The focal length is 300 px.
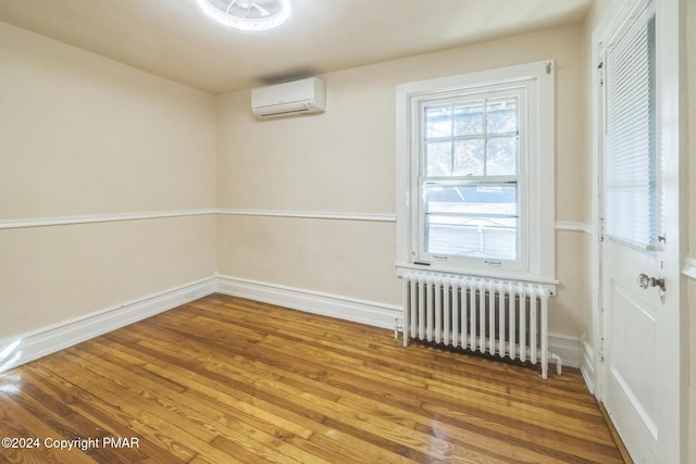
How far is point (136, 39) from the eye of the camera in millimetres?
2359

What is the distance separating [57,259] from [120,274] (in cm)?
50

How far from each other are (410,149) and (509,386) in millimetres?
1940

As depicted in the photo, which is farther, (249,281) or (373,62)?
(249,281)

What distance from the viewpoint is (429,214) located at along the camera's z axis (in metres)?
2.70

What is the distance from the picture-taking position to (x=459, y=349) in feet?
8.05

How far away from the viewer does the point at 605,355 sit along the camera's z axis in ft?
5.68

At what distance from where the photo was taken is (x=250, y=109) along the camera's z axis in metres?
3.49

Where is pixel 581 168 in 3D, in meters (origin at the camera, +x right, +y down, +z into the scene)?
(1.65, -0.45, 2.14)

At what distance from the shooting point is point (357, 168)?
2.92 metres

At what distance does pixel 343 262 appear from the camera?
307cm

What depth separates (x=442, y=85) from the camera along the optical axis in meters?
2.50

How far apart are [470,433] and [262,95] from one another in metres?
3.33

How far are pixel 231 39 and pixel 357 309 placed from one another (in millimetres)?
2556

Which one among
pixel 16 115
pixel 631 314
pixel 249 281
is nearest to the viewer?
pixel 631 314

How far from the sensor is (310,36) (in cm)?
231

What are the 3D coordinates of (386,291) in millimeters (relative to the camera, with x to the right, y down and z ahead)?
(365, 566, 2859)

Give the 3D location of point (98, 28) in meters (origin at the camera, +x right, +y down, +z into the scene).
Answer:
(-1.82, -1.48, 2.21)

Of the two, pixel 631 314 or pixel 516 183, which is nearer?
pixel 631 314

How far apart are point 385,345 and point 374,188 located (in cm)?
140

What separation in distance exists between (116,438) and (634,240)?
270 centimetres

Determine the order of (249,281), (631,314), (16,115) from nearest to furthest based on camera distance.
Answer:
(631,314), (16,115), (249,281)

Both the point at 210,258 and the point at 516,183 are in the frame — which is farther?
the point at 210,258
